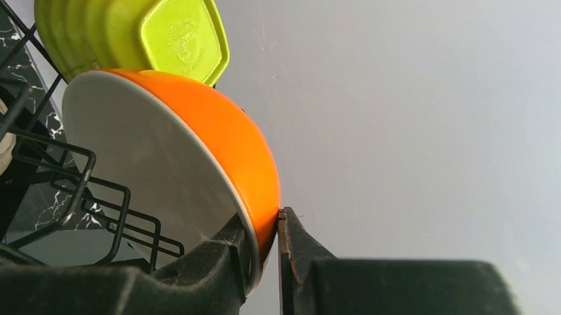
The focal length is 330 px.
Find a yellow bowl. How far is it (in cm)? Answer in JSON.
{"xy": [130, 29], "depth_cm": 15.8}
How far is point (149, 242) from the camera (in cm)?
19.3
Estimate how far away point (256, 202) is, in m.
0.12
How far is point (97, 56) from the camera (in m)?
0.16
